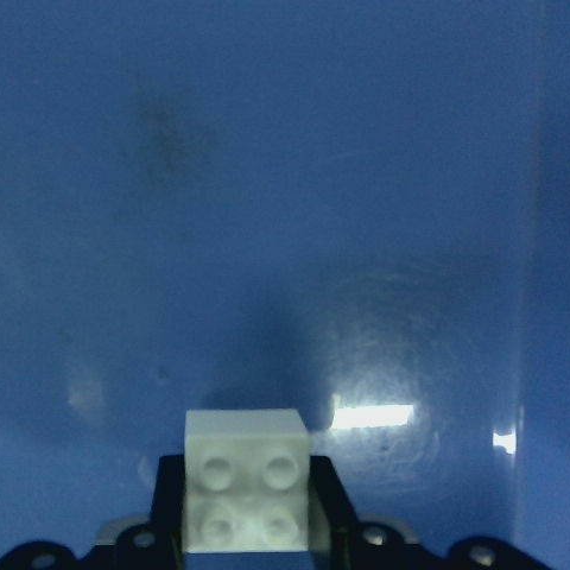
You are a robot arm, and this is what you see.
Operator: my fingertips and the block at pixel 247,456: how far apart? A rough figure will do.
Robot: 2 cm
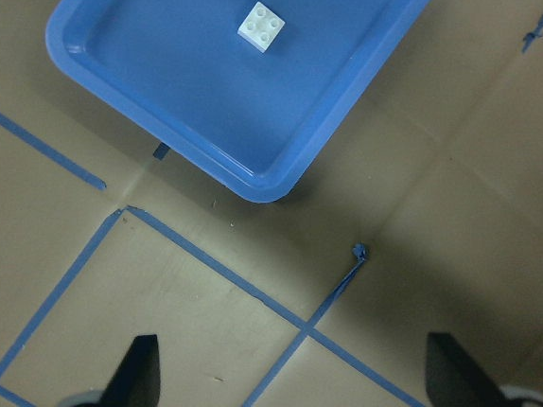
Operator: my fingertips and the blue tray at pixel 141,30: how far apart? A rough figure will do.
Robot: 35 cm
